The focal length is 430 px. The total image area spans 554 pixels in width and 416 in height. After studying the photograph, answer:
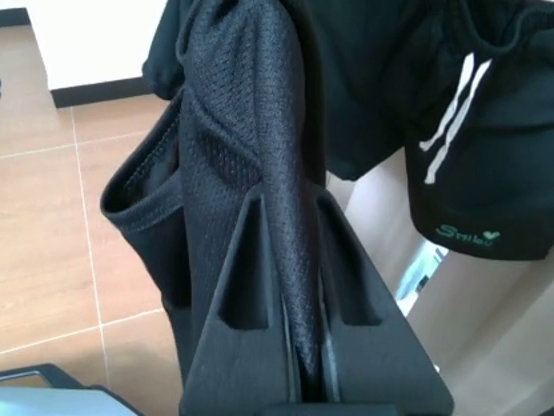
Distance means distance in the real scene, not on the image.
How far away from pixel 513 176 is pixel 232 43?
55.7cm

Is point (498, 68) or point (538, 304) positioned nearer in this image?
point (498, 68)

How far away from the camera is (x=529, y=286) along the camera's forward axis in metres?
0.748

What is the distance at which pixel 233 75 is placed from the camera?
0.138 meters

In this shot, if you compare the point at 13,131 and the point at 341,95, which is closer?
the point at 341,95

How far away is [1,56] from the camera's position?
1791mm

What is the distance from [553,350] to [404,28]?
24.74 inches

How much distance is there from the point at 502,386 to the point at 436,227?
483mm

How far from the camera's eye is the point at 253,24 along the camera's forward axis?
130 mm

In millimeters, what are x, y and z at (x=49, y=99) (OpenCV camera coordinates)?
(-889, -426, 1631)

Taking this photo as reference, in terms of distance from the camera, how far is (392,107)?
0.573 meters

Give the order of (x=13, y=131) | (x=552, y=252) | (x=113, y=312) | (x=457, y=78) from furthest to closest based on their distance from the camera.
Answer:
(x=13, y=131) > (x=113, y=312) > (x=552, y=252) > (x=457, y=78)

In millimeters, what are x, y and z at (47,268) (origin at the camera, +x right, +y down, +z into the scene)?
(-632, 167, 1144)

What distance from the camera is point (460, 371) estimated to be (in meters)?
1.022

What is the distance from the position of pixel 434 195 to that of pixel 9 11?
83.97 inches

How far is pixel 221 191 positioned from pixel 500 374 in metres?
0.971

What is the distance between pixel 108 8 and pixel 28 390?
4.225 feet

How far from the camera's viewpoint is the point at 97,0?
4.820 feet

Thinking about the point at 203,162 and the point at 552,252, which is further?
the point at 552,252

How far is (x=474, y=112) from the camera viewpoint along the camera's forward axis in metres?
0.562

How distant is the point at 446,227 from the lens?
66.6cm

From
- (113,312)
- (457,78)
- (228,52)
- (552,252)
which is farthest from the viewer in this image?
(113,312)

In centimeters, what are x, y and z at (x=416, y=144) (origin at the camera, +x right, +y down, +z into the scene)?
(17.9, -8.1, 56.0)
